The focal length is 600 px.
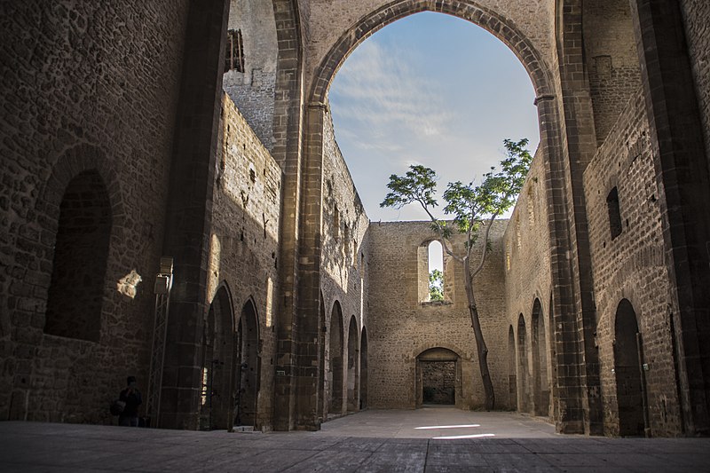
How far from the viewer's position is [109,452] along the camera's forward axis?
380cm

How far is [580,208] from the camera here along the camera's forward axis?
12.7 meters

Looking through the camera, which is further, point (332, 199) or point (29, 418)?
point (332, 199)

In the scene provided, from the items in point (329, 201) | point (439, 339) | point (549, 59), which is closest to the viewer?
point (549, 59)

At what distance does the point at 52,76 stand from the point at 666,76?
7.66 meters

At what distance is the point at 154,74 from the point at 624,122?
733cm

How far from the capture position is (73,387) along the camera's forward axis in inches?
255

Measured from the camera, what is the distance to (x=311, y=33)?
15297mm

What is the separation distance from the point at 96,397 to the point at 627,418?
8615 mm

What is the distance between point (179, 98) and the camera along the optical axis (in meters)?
9.12

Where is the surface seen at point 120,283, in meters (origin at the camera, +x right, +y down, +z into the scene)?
(-2.91, 0.58, 7.45)

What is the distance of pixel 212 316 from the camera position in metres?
10.9

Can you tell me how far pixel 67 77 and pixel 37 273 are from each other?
7.21 ft

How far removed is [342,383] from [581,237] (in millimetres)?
9003

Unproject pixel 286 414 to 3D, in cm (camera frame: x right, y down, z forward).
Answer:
(-146, 380, 1277)

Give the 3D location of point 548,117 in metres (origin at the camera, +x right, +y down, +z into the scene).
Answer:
(4.45, -2.74, 13.84)

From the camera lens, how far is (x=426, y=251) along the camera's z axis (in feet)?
85.8

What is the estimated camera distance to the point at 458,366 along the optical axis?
24.1 meters

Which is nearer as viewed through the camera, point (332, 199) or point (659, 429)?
point (659, 429)

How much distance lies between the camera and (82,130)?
675 centimetres

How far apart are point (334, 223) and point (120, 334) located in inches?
422

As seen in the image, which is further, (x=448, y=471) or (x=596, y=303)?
(x=596, y=303)

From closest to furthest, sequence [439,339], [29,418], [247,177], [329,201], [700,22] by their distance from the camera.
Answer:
[29,418] → [700,22] → [247,177] → [329,201] → [439,339]
